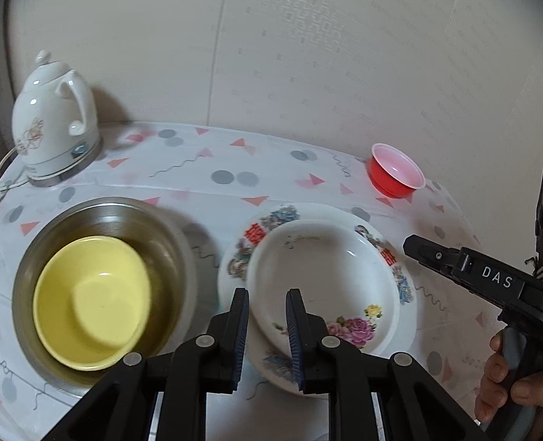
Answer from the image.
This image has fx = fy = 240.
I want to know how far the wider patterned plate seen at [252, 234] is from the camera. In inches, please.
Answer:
8.8 inches
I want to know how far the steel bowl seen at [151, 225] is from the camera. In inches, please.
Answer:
7.5 inches
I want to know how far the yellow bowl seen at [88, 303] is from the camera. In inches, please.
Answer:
6.5 inches
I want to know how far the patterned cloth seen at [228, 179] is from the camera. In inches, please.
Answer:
12.5 inches
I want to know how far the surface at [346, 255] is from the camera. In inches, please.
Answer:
9.9 inches
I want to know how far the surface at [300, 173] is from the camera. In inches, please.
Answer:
14.3 inches
